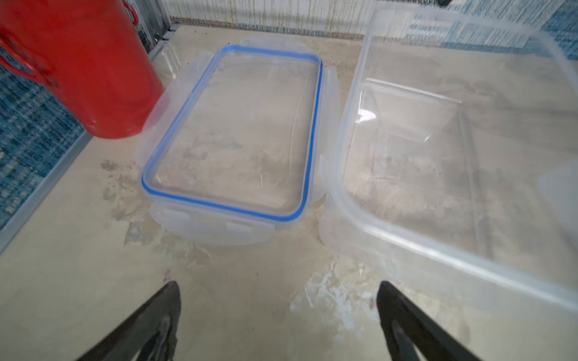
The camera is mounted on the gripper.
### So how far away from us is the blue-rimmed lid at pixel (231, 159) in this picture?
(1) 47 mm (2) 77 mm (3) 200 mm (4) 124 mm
3

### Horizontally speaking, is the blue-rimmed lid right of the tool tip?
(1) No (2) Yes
1

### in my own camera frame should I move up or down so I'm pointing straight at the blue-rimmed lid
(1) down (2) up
2

